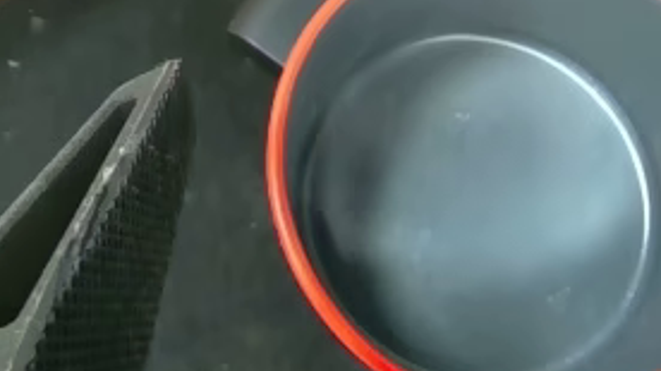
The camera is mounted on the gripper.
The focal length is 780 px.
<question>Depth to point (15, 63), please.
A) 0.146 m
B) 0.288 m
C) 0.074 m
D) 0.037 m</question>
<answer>B</answer>
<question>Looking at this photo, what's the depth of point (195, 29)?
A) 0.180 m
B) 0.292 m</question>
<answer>B</answer>
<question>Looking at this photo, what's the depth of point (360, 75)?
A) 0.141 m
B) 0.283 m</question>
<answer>B</answer>
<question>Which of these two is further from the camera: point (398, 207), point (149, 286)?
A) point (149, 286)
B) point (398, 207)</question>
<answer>B</answer>
